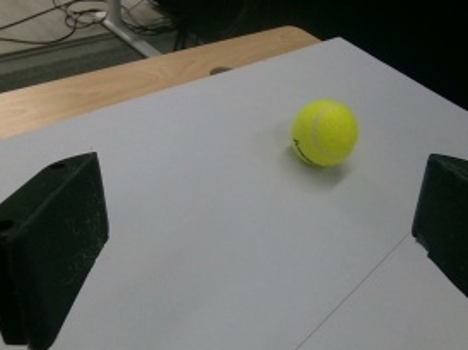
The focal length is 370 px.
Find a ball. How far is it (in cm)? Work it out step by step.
Location: (323, 130)
Opposite edges: (324, 99), (324, 166)
Size in pixels = 166 - 99 = 67 px
Real size ≈ 6.4 cm
Distance from the camera = focal length · real size / size in pixels = 370 · 6.4 / 67 = 35.3 cm
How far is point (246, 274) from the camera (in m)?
0.28
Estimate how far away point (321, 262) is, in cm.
30.7
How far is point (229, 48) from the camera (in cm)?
58.8
